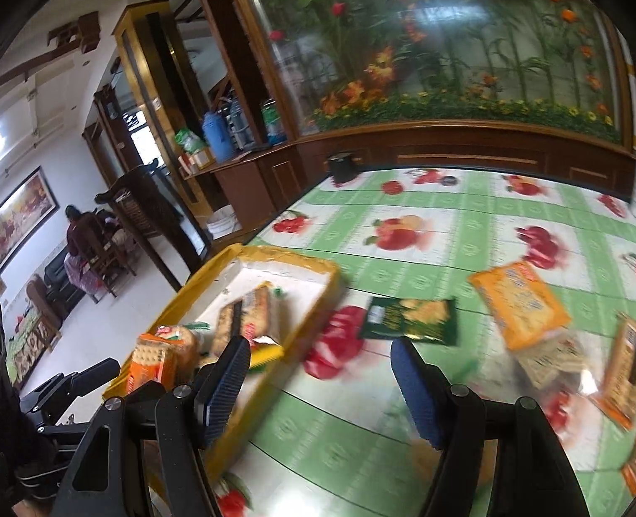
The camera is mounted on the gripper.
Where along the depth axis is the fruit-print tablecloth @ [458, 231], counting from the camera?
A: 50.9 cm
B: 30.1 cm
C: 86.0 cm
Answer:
B
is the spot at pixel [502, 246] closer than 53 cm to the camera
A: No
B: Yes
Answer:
B
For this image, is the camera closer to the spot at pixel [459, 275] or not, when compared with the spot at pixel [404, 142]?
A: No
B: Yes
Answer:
B
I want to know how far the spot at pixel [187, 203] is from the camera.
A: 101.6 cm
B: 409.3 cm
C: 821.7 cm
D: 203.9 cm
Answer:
D
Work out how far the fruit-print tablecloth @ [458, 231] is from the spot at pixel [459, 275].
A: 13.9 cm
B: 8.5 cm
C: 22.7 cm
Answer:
B
